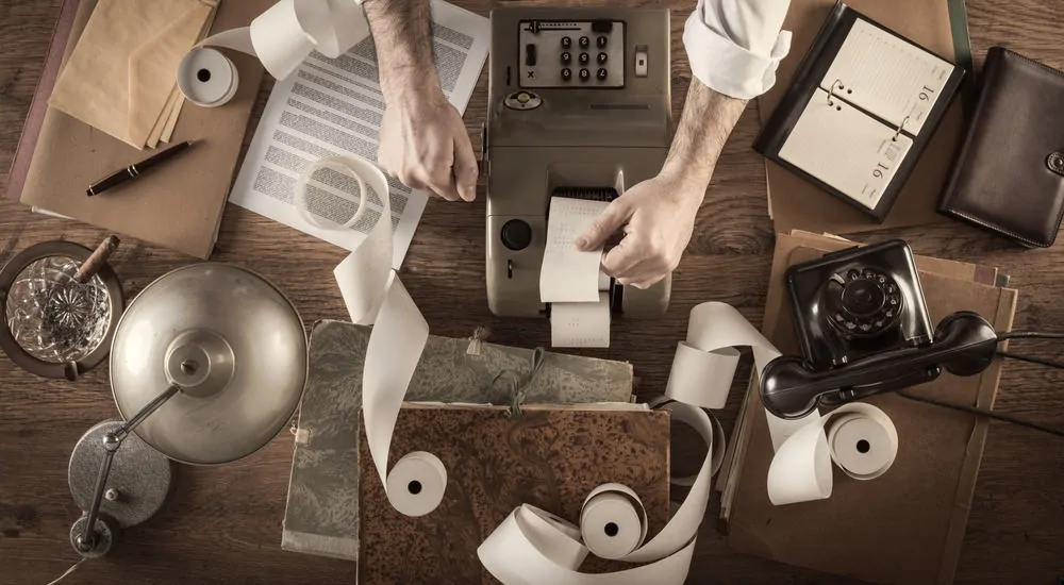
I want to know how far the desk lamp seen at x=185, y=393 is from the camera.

102 cm

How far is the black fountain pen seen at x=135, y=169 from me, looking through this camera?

128 cm

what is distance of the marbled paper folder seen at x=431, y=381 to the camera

124 cm

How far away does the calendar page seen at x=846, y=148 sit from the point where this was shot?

127 cm

